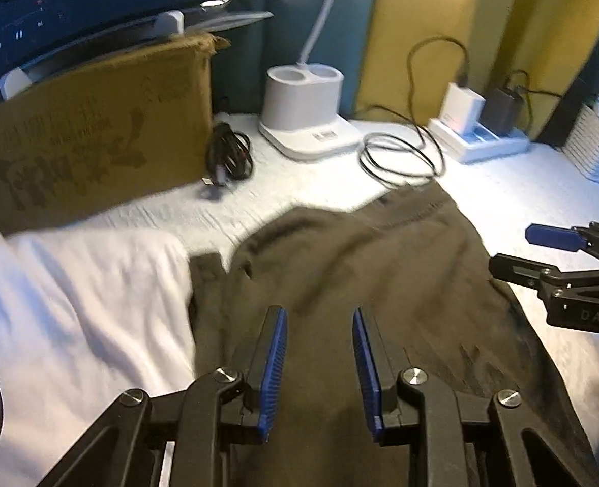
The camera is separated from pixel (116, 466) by 45 millimetres.
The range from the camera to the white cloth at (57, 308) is 135 millimetres.
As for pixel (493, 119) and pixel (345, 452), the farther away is pixel (493, 119).
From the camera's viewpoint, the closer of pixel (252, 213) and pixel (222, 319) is pixel (222, 319).
